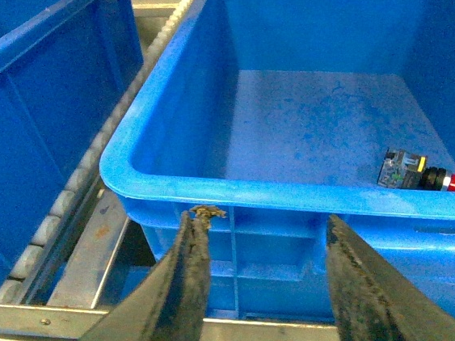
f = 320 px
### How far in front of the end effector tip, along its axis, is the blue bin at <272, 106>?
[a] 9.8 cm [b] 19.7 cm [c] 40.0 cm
c

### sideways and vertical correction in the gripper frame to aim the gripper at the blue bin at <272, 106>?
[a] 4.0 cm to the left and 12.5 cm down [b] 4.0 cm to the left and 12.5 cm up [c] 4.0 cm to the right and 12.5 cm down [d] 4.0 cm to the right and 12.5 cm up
c

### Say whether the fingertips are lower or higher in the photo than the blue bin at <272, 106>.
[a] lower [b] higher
a

